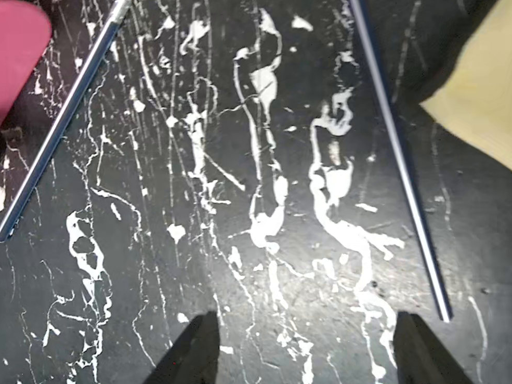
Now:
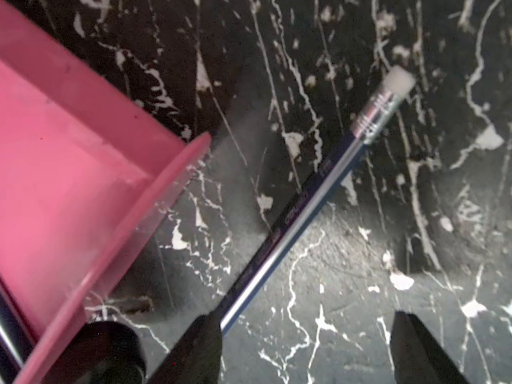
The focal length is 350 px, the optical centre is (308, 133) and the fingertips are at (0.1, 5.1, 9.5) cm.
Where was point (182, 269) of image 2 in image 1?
[38, 107]
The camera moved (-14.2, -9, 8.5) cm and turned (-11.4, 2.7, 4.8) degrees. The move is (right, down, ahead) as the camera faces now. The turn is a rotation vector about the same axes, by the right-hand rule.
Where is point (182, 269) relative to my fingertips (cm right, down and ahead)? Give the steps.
Match in image 1: (38, 107)
Lens distortion: small
With the camera's turn undone = (38, 107) rotated by (11.4, -2.7, -4.8) degrees = (-2, 58)
Disparity in y = 58 - 269 = -211 px
Pixels from centre = 58 - 133 = -75 px
Depth = (focal length * move down - pixels from centre * move ahead) / disparity = (350 * (-9) - (-75) * 8.5) / (-211) = (-3150 - (-637.5)) / (-211) = -2512.5 / (-211) = 11.9 cm
Right of the camera ≈ -4.3 cm
Down from the camera ≈ 4.3 cm
From the fingertips = (right, down, depth) - fingertips = (-4.3, 4.3, 11.9) - (0.1, 5.1, 9.5) = (-4.4, -0.8, 2.4) cm
Between the fingers? no
